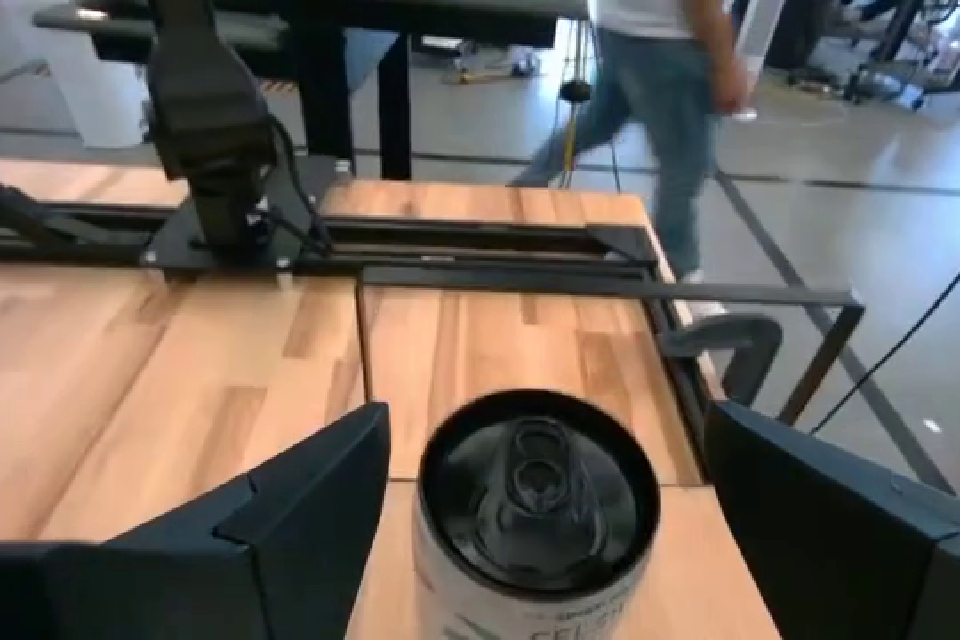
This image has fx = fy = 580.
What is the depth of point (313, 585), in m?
0.07
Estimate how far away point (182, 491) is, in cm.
34.1
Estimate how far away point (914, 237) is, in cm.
241.9
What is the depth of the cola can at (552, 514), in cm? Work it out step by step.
Actual size ≈ 5.4 cm
Opposite edges: (415, 514), (658, 514)
Size in pixels = 658 − 415 = 243 px
Distance from the camera = focal length × actual size / size in pixels = 580 × 5.4 / 243 = 12.9 cm
